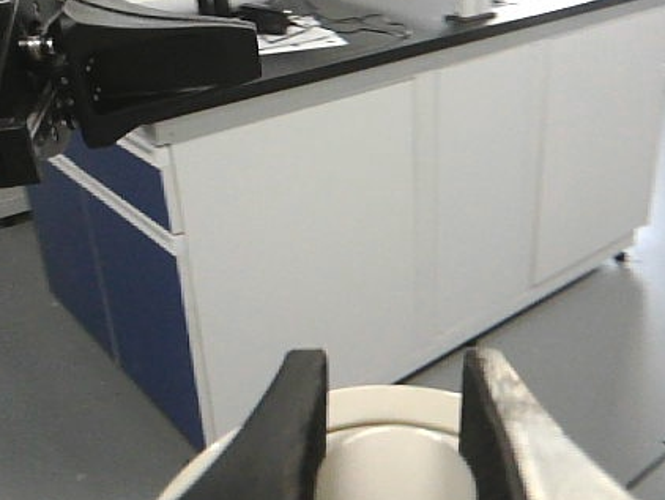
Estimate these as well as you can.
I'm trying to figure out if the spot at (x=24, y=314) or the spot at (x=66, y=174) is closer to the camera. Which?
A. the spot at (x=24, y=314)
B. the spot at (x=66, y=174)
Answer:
B.
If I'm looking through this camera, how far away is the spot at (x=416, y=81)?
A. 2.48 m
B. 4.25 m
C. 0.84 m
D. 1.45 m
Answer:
D.
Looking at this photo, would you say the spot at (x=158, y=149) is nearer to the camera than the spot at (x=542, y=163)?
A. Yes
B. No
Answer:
A.
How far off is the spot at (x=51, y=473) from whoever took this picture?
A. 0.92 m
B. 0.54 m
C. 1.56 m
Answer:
C.
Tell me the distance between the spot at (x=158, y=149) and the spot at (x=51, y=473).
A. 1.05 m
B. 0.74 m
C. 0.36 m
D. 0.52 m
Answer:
B.
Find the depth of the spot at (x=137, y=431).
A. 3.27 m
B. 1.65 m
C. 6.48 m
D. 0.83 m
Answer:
B.
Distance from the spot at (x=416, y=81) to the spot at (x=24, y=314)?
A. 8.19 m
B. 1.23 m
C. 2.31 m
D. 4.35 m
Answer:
B.
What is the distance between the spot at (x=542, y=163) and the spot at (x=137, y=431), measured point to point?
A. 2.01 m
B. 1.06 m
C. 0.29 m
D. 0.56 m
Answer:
B.
